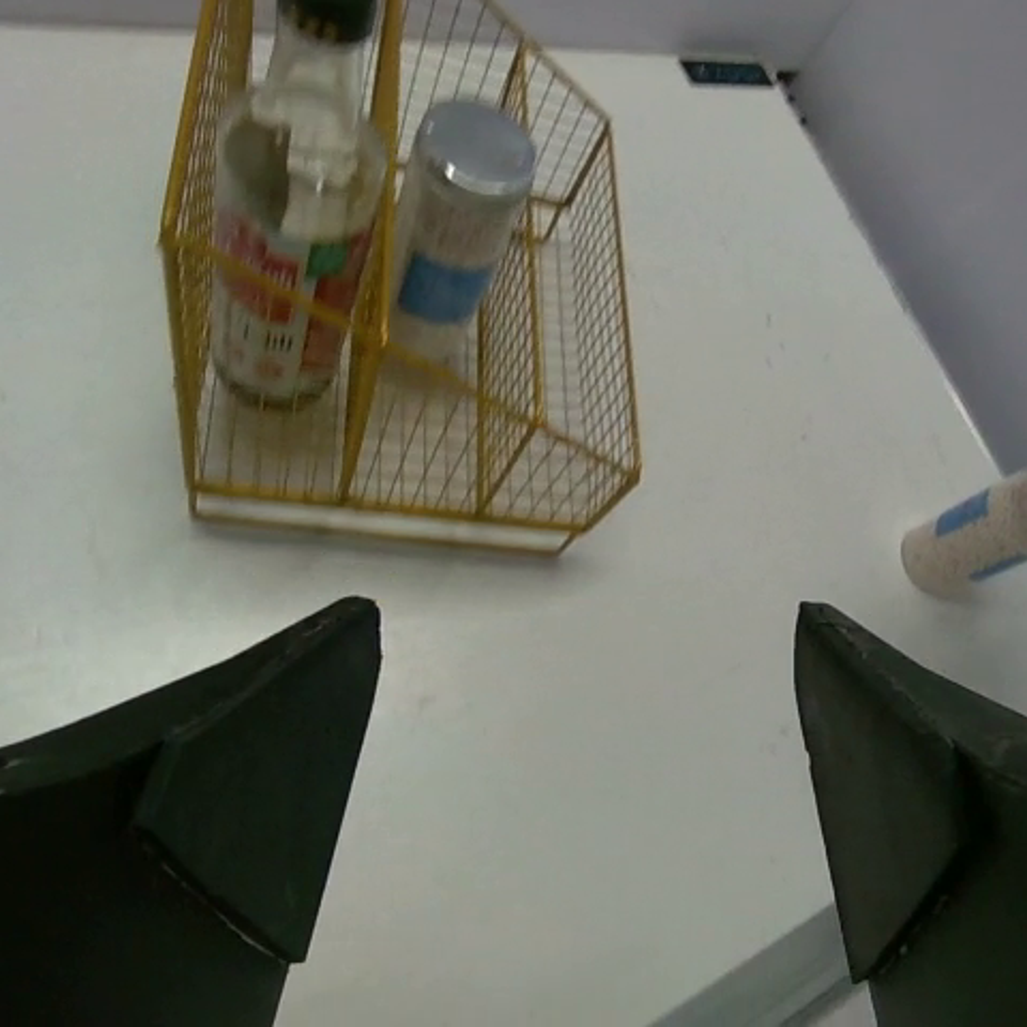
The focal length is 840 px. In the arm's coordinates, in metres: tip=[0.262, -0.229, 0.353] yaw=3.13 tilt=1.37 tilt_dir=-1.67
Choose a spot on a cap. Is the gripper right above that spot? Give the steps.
Cap: pixel (469, 140)
Going straight down, the gripper lands at: (320, 825)
Offset right in the image: about -0.003 m
Offset up in the image: about 0.285 m
Image right, in the arm's axes = (cos(yaw), sin(yaw)) = (cos(3.13), sin(3.13)) = (-1.000, 0.012)
Image up, in the arm's axes = (-sin(yaw), cos(yaw)) = (-0.012, -1.000)
Move = offset right * image right + offset up * image up = -0.003 * (-1.000, 0.012) + 0.285 * (-0.012, -1.000) = (0.000, -0.285) m
Target = tip + move = (0.262, -0.229) + (0.000, -0.285) = (0.262, -0.514) m
Length of the move = sqrt(0.000^2 + (-0.285)^2) = 0.285 m
Lined up (within 0.02 m)? 0.285 >= 0.02, so no
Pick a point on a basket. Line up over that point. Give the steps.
Basket: pixel (441, 471)
Going straight down, the gripper lands at: (320, 825)
Offset right in the image: about 0.039 m
Offset up in the image: about 0.209 m
Image right, in the arm's axes = (cos(yaw), sin(yaw)) = (cos(3.13), sin(3.13)) = (-1.000, 0.012)
Image up, in the arm's axes = (-sin(yaw), cos(yaw)) = (-0.012, -1.000)
Move = offset right * image right + offset up * image up = 0.039 * (-1.000, 0.012) + 0.209 * (-0.012, -1.000) = (-0.042, -0.209) m
Target = tip + move = (0.262, -0.229) + (-0.042, -0.209) = (0.220, -0.438) m
Length of the move = sqrt((-0.042)^2 + (-0.209)^2) = 0.213 m
Already lined up (within 0.02 m)? 0.213 >= 0.02, so no
